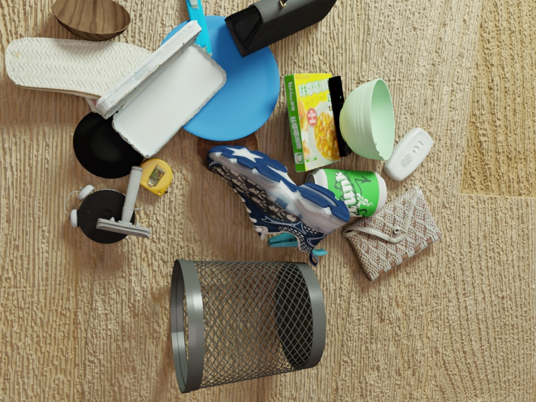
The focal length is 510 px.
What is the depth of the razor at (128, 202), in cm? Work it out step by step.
Edge pixels: (135, 166), (135, 236)
Physical span parallel to the image plane ~ 11.8 cm
Span in pixels = 236 - 166 = 70 px
Distance = focal length * physical span / span in pixels = 510 * 11.8 / 70 = 86.0 cm
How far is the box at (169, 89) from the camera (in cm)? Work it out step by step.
Edge pixels: (99, 114), (200, 26)
Physical span parallel to the image plane ~ 21.1 cm
Span in pixels = sqrt((200 - 99)**2 + (114 - 26)**2) = 134 px
Distance = focal length * physical span / span in pixels = 510 * 21.1 / 134 = 80.3 cm
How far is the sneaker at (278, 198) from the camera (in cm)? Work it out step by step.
Edge pixels: (207, 151), (341, 226)
Physical span parallel to the image plane ~ 26.8 cm
Span in pixels = sqrt((341 - 207)**2 + (226 - 151)**2) = 154 px
Distance = focal length * physical span / span in pixels = 510 * 26.8 / 154 = 88.8 cm
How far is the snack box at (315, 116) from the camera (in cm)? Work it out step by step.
Edge pixels: (307, 73), (317, 168)
Physical span parallel to the image plane ~ 17.2 cm
Span in pixels = sqrt((317 - 307)**2 + (168 - 73)**2) = 96 px
Distance = focal length * physical span / span in pixels = 510 * 17.2 / 96 = 91.4 cm
